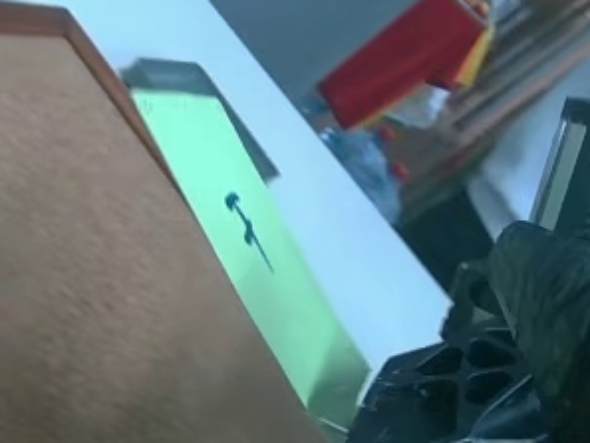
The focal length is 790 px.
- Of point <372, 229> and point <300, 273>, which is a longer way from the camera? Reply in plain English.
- My answer is point <372, 229>.
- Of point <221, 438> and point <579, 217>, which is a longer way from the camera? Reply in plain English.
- My answer is point <221, 438>.
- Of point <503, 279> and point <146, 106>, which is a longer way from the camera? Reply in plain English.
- My answer is point <146, 106>.
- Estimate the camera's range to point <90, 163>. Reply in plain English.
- Around 30.4cm.
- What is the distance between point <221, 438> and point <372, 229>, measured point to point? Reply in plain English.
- Around 49.0cm.
